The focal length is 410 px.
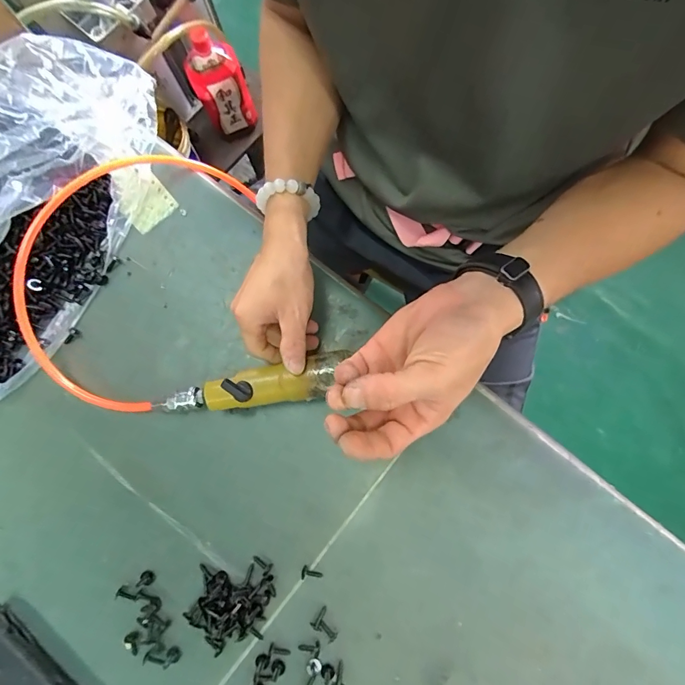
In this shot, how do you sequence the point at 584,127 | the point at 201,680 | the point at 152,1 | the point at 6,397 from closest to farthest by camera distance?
the point at 584,127 → the point at 201,680 → the point at 6,397 → the point at 152,1

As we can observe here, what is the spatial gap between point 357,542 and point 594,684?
0.253 m

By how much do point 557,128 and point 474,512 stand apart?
34.3 centimetres

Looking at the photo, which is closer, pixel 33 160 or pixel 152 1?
pixel 33 160

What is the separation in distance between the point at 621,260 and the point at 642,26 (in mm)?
153

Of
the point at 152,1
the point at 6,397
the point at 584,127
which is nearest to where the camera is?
the point at 584,127

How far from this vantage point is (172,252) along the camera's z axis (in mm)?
464

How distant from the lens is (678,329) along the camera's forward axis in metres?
1.155

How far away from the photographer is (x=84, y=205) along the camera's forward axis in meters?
0.463

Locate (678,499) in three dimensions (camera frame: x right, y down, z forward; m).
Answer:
(0.871, 0.407, 1.052)

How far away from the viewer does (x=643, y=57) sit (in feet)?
0.755

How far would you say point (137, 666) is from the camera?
1.266 feet

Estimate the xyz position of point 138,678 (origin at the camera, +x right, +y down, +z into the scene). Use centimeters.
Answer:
(-19.3, 31.8, 38.4)

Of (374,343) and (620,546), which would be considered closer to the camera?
(374,343)

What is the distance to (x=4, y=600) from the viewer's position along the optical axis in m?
0.405

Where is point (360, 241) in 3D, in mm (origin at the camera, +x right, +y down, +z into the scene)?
(24, -135, 543)

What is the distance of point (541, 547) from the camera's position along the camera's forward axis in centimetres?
40.2

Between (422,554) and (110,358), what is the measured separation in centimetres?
38.9

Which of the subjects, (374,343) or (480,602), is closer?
(374,343)

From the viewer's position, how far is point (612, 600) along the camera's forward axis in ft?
1.277

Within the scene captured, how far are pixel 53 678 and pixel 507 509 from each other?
0.461 m

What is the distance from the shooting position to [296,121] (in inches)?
15.33

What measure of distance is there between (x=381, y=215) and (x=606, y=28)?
29.1cm
